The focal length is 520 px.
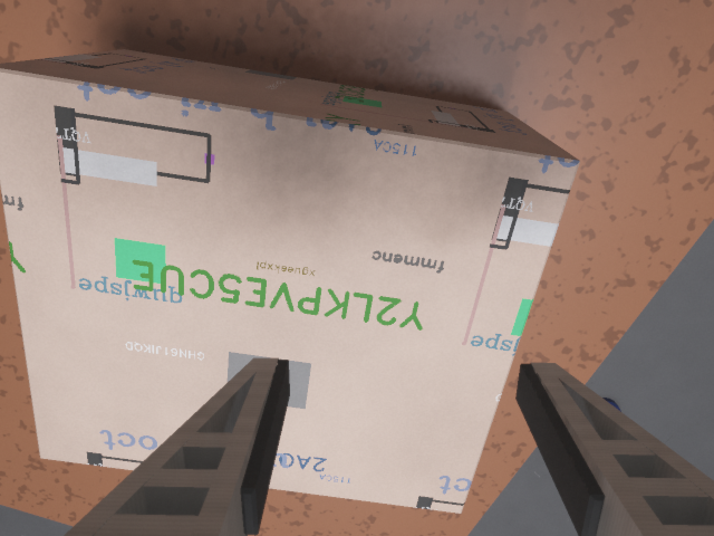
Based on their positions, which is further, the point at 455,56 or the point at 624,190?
the point at 624,190

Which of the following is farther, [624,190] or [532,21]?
[624,190]

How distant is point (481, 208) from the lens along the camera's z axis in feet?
0.475

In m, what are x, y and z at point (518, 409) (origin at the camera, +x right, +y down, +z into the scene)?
(0.086, 0.076, 0.281)

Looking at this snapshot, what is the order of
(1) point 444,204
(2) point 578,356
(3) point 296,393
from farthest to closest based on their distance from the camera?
(2) point 578,356 → (3) point 296,393 → (1) point 444,204

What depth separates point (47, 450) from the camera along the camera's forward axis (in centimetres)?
18.8

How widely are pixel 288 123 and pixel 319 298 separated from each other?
0.171 feet

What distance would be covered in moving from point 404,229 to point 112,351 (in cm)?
10.2

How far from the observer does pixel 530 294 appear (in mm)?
156

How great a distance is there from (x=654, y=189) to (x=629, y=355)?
0.290 ft

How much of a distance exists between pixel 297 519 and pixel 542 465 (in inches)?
5.93

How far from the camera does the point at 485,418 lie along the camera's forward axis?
17.6cm

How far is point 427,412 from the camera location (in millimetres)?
176

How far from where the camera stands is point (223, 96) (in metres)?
0.145

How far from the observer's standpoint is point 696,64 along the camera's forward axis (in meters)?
0.206

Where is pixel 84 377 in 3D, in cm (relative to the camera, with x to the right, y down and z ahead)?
(-9.0, 3.6, 17.4)

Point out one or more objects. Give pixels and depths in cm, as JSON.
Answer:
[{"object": "box", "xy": [273, 257], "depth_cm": 15.3}]

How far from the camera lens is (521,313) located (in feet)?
0.520
